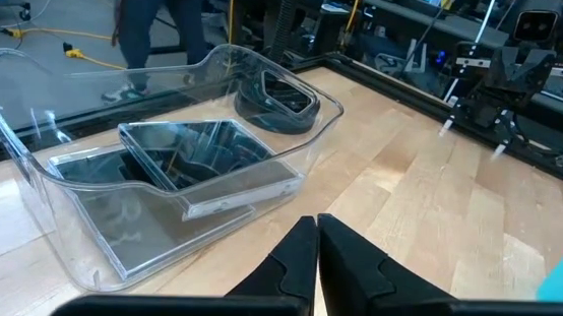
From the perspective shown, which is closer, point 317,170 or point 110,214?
point 110,214

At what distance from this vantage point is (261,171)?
0.950 ft

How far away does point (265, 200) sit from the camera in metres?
0.349

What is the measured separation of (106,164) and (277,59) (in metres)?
0.303

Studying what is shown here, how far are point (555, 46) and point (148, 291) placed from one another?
60.3 centimetres

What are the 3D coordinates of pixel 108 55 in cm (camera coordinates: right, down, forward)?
(-139.2, -82.4, 264.3)

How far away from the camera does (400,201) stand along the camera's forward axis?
42.2 cm

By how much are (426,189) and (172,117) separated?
364mm

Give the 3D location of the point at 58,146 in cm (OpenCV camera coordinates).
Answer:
(-22.6, -1.1, 32.9)

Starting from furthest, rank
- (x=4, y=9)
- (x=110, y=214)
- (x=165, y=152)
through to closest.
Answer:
(x=4, y=9) → (x=165, y=152) → (x=110, y=214)

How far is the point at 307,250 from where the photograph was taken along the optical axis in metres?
0.076

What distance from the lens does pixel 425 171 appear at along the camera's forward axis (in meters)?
0.509

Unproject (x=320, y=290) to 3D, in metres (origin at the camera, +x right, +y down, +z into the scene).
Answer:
(0.033, 0.110, 0.269)

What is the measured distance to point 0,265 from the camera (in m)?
0.217

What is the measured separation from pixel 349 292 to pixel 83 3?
4.316m

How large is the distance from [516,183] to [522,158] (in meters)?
0.131

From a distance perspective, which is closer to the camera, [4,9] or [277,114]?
[277,114]

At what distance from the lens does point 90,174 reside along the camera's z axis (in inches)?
12.04

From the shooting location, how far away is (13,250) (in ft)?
0.750

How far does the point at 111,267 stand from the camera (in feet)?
0.784

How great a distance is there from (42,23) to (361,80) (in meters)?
3.098

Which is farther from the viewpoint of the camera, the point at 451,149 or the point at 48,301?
the point at 451,149

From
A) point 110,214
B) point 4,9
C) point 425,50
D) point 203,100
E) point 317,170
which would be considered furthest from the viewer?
point 4,9
